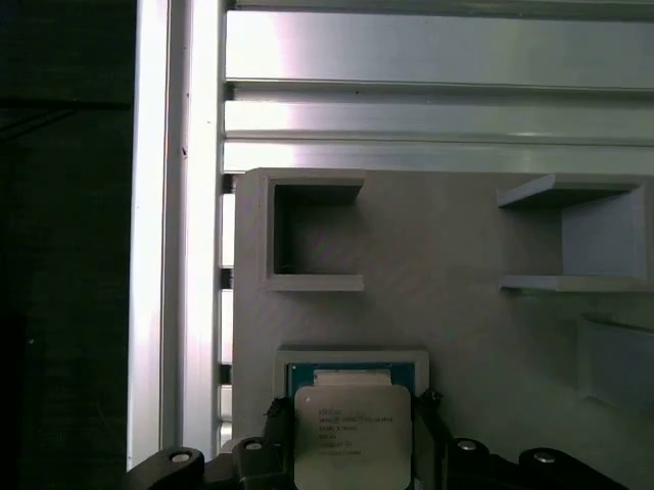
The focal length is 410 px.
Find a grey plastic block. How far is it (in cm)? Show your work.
Pixel: (616, 351)
Opposite edges: (616, 323), (616, 405)
Apparent size = 405 - 323 = 82 px
Actual size ≈ 3.1 cm
Depth = focal length × actual size / apparent size = 410 × 3.1 / 82 = 15.5 cm
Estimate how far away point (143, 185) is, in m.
0.169
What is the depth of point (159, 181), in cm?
16.9
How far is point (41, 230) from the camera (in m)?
0.993
